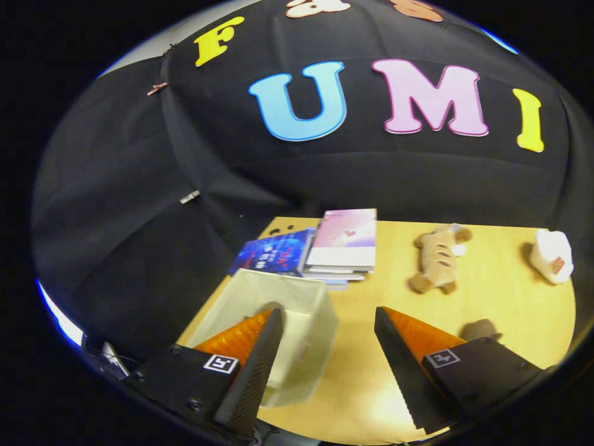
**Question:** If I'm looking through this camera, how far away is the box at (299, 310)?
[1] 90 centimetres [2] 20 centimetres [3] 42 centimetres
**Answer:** 3

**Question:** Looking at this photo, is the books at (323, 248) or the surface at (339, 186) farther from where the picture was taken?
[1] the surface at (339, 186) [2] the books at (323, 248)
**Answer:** 1

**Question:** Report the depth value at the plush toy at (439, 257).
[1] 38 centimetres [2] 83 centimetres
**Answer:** 1

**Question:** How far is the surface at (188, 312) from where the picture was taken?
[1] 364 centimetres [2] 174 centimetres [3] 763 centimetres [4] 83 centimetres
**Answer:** 4

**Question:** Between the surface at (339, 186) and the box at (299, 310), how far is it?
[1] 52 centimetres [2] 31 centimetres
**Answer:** 1

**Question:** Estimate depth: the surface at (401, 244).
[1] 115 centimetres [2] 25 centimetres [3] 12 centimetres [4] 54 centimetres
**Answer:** 4

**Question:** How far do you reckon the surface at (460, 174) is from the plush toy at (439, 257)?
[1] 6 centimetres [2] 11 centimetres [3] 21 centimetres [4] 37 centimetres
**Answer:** 4

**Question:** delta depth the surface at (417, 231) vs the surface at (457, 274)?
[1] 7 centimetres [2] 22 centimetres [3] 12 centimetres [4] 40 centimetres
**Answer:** 2

